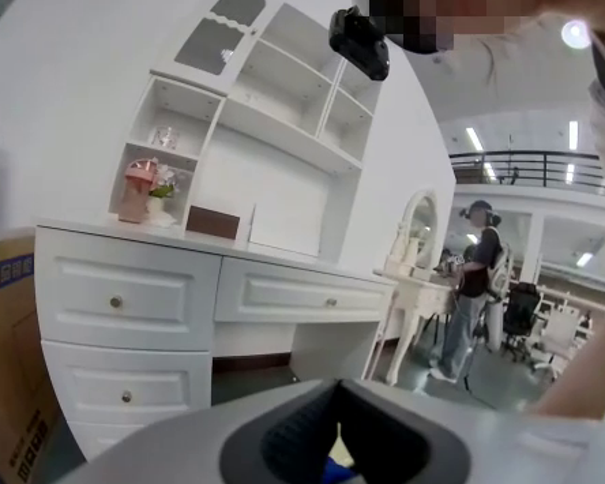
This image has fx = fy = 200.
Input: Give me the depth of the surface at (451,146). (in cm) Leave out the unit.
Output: 446.0
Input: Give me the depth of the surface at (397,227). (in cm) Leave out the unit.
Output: 158.4
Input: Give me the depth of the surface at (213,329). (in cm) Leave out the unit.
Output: 41.3
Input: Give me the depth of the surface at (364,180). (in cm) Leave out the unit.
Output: 104.7
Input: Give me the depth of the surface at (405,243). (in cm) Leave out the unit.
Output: 159.4
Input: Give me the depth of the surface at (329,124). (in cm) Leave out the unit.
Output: 118.9
